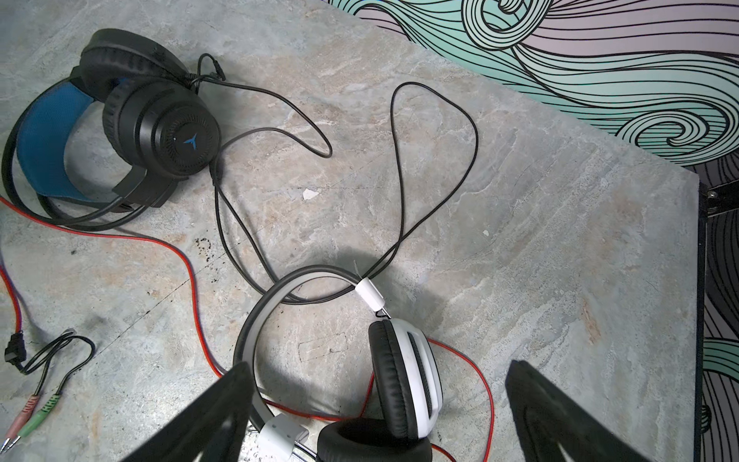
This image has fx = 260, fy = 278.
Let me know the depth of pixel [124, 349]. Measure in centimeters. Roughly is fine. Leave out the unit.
28
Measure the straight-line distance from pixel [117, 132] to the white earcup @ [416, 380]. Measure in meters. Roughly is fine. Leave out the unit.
0.36
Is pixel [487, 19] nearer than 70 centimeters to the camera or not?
yes
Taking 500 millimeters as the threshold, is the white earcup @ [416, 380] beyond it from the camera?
no
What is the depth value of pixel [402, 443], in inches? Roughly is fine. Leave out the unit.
8
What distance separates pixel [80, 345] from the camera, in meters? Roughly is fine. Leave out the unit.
0.28
